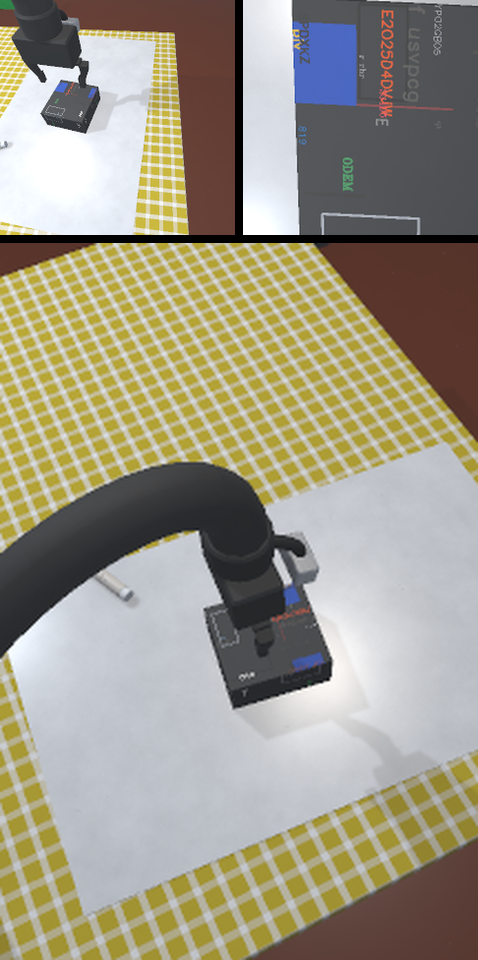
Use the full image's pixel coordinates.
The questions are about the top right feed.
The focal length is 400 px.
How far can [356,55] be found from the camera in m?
0.194

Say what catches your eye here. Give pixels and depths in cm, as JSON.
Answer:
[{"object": "box", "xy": [422, 135], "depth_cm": 18.7}]

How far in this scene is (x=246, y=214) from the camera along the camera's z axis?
282mm

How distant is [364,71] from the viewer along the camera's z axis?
193 millimetres

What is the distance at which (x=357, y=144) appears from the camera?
0.197 meters

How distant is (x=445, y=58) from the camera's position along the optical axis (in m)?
0.182

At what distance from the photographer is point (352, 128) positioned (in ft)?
0.646
